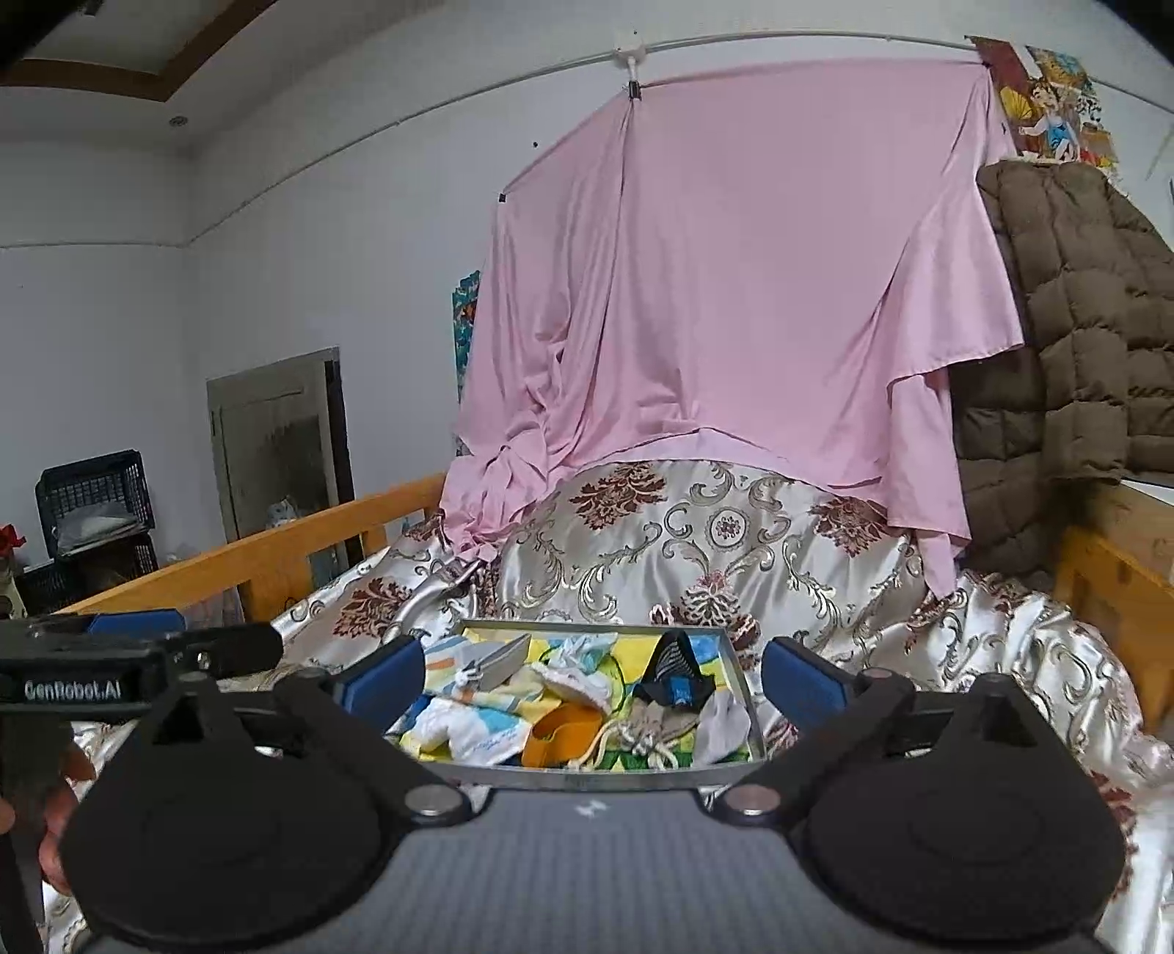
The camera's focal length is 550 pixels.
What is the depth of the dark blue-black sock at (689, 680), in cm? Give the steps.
Real size ≈ 7.9 cm
Edge pixels: (650, 659), (713, 693)
Size in pixels = √((713 − 650)² + (693 − 659)²) = 72 px
Distance = focal length × real size / size in pixels = 550 × 7.9 / 72 = 60.3 cm
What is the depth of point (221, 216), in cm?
172.7
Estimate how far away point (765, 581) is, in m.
0.706
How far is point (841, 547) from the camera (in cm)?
71.3
